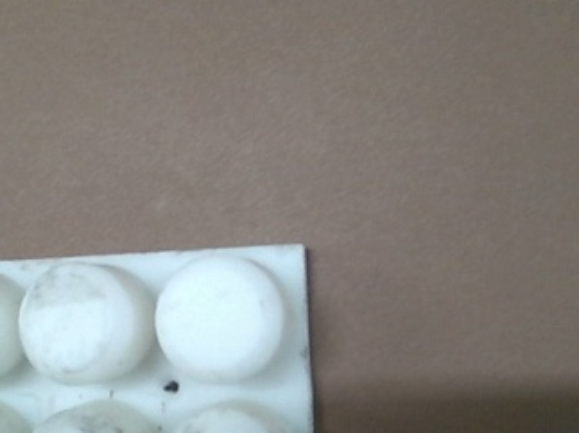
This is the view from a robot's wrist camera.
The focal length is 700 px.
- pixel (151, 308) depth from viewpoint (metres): 0.150
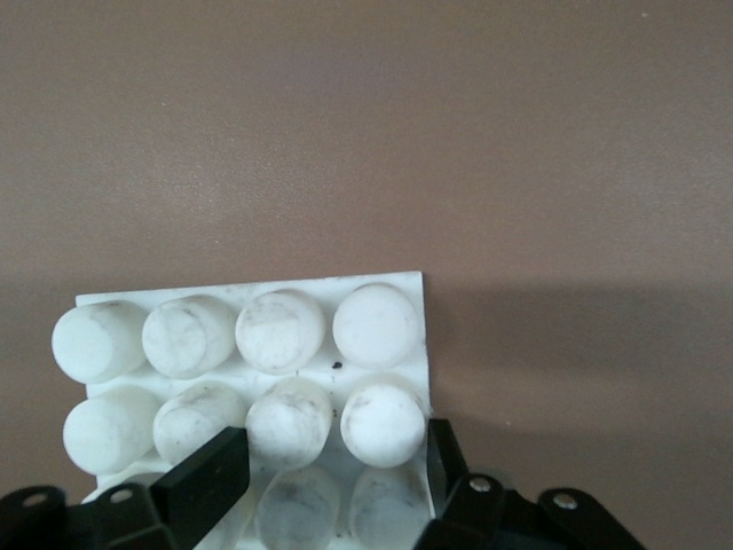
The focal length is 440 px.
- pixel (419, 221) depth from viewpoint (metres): 0.156
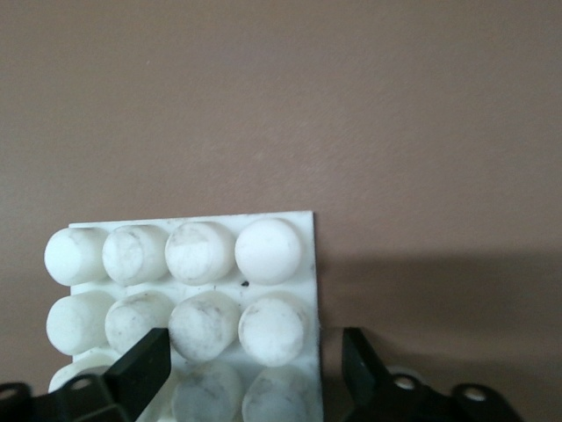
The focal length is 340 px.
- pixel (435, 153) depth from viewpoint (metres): 0.140
